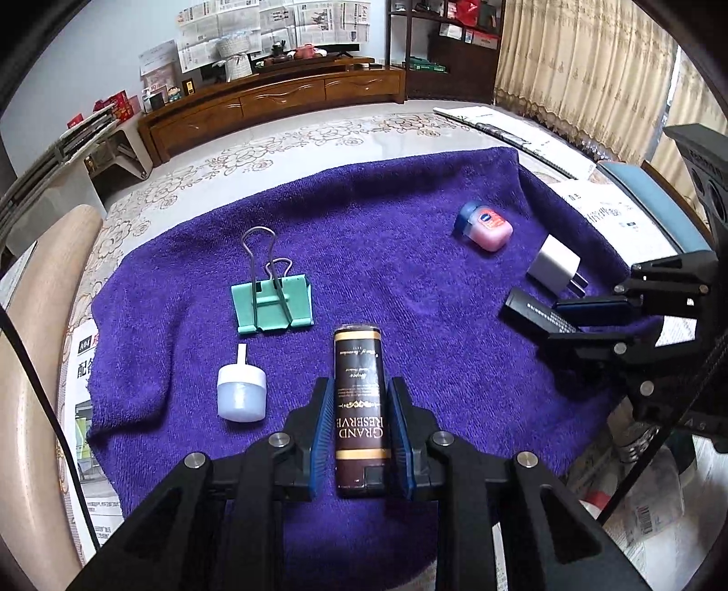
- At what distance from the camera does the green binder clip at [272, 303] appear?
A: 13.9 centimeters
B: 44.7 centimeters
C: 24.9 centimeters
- A
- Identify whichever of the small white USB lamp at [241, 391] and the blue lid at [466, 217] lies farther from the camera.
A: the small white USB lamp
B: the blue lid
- B
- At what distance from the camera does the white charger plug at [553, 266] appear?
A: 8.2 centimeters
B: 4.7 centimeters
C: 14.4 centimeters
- C
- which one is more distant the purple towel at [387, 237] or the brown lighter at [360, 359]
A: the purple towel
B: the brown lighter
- A
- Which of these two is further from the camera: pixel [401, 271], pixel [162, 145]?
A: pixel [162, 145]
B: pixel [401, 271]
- A
